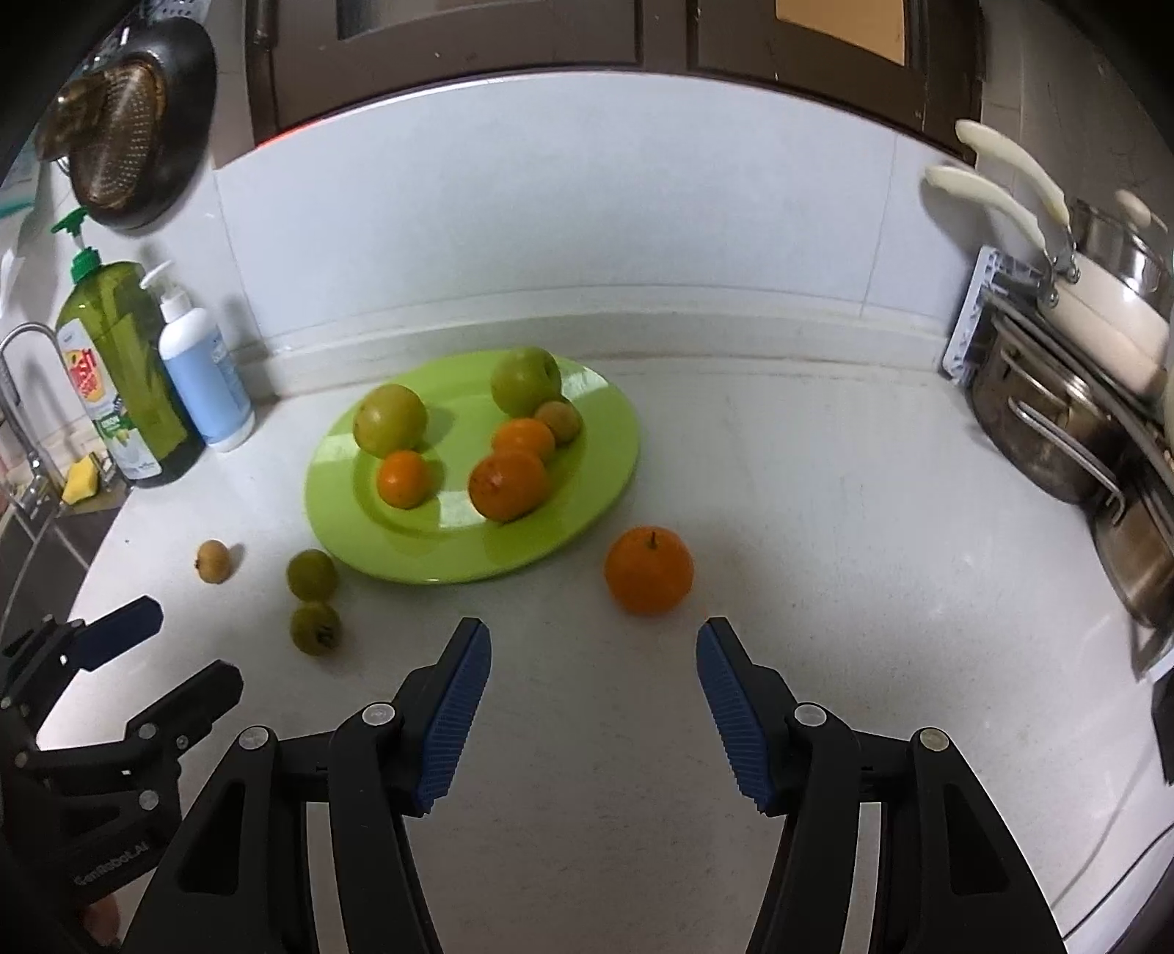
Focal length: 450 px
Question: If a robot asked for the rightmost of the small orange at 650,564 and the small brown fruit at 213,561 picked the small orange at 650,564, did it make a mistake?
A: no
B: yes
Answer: A

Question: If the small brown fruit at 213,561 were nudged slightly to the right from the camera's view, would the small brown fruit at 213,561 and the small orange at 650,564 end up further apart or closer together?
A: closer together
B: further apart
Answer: A

